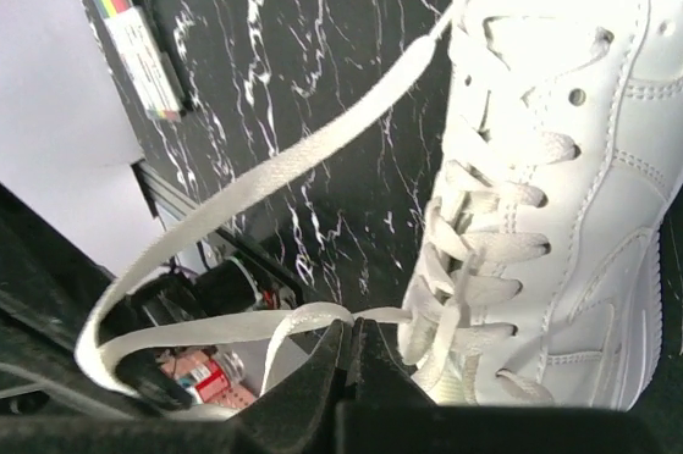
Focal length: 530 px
Looking down the gripper's axis, how far ahead of the tips is the shoe at (601, 54)? No need to be exact.
about 3 cm
Is the shoe at (601, 54) sitting left or right of the fingertips?
right
